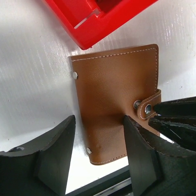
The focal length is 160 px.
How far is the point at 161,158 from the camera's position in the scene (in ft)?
0.183

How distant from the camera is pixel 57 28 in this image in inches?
5.14

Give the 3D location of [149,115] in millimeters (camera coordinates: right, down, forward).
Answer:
(51, 17, 159)

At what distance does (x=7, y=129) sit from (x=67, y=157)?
63mm

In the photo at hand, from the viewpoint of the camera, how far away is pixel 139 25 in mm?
151

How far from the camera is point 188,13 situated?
16.4cm

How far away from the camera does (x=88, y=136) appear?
150 millimetres

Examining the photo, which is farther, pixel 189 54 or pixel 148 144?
pixel 189 54

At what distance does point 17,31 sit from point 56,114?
7.4cm

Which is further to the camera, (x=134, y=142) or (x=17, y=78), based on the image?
(x=17, y=78)

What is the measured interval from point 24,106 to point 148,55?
0.390 feet

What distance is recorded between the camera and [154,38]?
159 millimetres

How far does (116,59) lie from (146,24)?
50mm

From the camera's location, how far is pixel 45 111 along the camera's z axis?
14.3 centimetres

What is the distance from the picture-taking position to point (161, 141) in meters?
0.084

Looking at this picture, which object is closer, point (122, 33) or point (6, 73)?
point (6, 73)

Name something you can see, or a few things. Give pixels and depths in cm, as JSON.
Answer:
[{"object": "red tray", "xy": [92, 21], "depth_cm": 9.6}, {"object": "table", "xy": [10, 61], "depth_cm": 12.6}]

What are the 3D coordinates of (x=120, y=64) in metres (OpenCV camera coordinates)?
(0.020, -0.029, 0.140)
